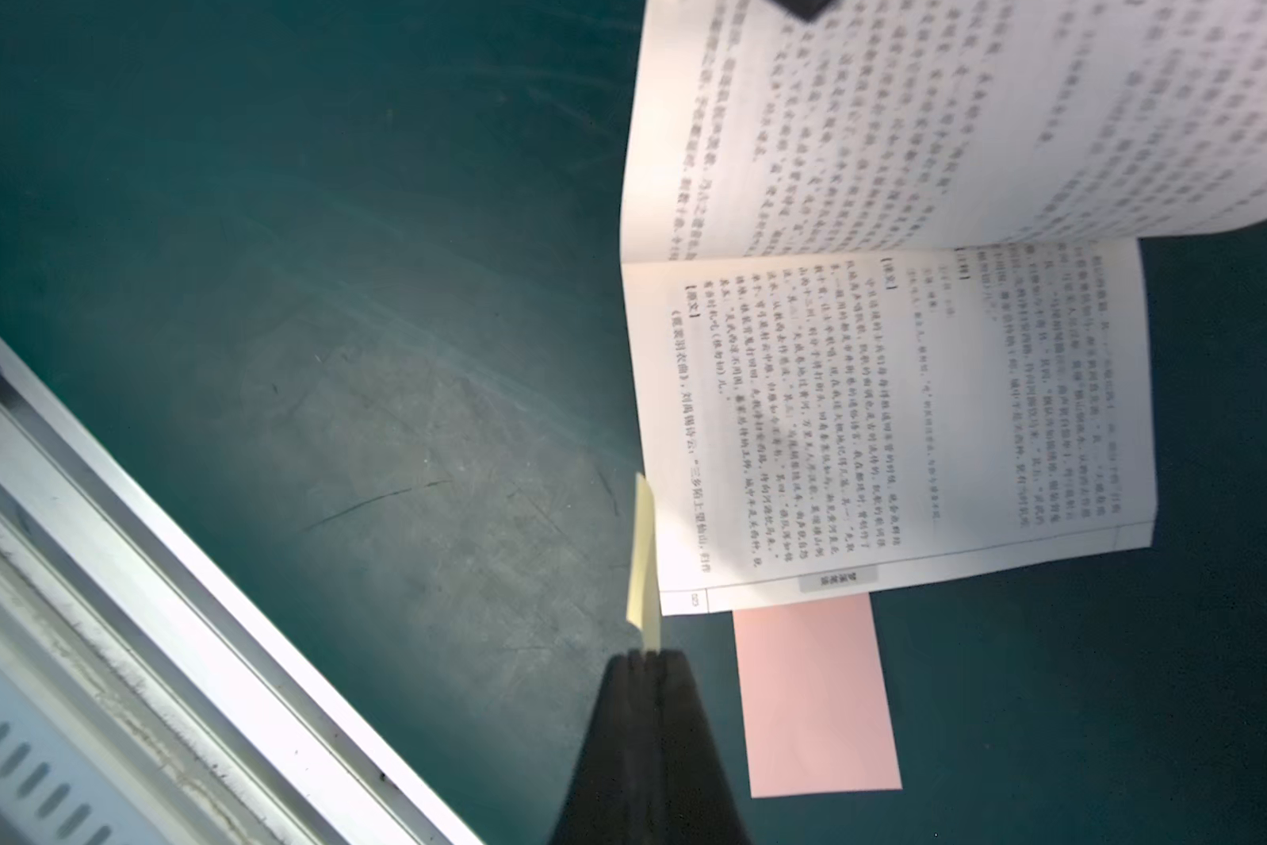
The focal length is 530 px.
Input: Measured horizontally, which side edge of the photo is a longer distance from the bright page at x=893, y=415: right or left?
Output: Left
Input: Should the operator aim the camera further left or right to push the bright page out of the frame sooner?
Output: Left
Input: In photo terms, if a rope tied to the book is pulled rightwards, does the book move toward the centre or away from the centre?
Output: Away from the centre
